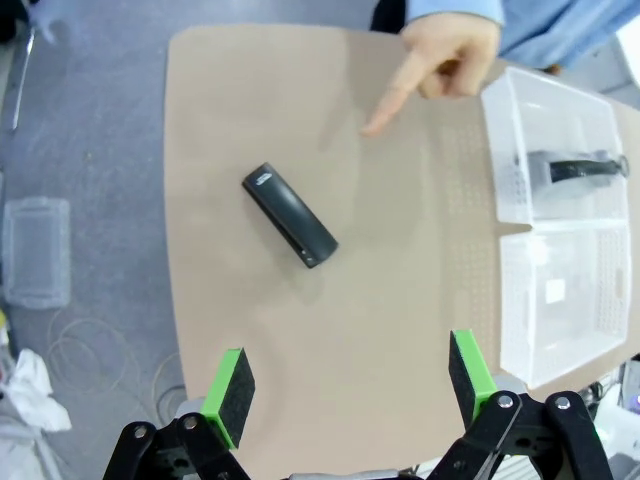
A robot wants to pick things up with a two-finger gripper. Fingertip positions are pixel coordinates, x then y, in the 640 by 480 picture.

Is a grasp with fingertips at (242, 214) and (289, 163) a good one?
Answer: Yes

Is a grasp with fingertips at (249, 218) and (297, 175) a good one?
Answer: Yes

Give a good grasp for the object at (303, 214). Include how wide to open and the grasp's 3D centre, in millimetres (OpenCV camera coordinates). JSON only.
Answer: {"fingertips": [[268, 230], [306, 198]], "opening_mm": 50, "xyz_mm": [-34, -32, 362]}

